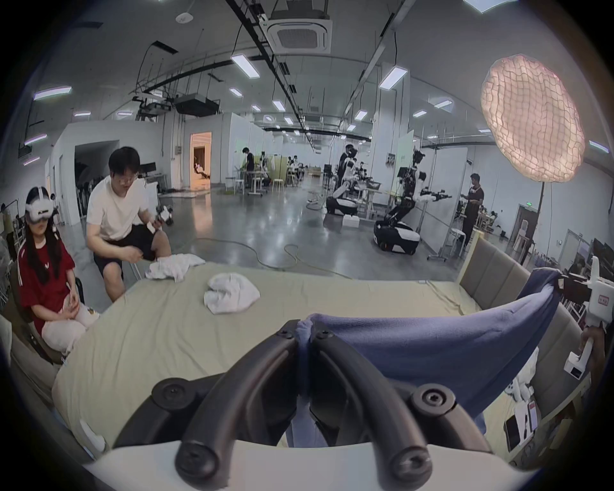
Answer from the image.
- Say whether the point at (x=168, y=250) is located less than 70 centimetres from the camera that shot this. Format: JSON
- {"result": false}
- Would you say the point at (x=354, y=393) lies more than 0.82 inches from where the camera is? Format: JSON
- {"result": true}
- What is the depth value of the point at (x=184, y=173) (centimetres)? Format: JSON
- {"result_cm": 556.5}
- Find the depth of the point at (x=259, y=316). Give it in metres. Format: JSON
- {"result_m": 0.670}
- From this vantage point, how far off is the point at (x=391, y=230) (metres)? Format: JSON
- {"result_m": 2.400}
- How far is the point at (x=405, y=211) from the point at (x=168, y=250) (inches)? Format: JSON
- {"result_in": 111.4}
